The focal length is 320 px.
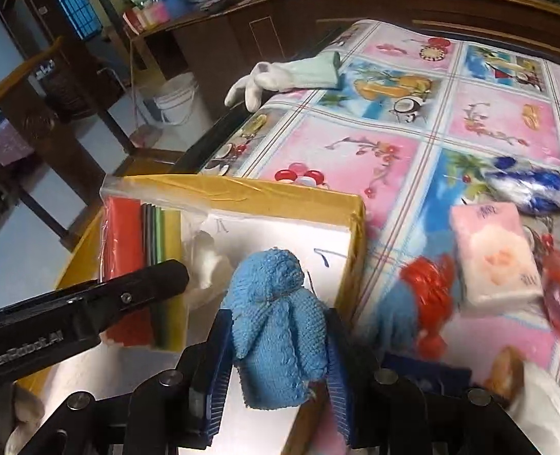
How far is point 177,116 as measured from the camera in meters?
1.762

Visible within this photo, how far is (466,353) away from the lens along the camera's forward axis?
150mm

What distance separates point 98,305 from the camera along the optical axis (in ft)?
0.378

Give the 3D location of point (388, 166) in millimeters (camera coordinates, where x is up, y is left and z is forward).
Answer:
(52, -93, 257)

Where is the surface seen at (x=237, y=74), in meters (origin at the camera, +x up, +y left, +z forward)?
(0.741, 0.202, 1.394)

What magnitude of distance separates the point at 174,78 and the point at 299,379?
2.050 m

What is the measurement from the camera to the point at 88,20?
3004 millimetres

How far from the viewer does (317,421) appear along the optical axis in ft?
0.491

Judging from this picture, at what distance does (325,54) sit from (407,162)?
0.661 ft

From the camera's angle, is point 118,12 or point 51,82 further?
point 51,82

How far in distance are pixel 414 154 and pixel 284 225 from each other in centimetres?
13.4

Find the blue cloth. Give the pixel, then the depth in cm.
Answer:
[278, 337], 10.0 cm

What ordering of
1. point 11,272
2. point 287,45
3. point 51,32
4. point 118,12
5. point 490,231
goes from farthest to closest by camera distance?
point 51,32, point 11,272, point 118,12, point 287,45, point 490,231

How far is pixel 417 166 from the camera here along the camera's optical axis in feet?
0.812

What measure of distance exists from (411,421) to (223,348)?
0.199 feet

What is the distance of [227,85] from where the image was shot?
1.499 metres

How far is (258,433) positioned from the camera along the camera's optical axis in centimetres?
15.3

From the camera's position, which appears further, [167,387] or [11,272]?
[11,272]
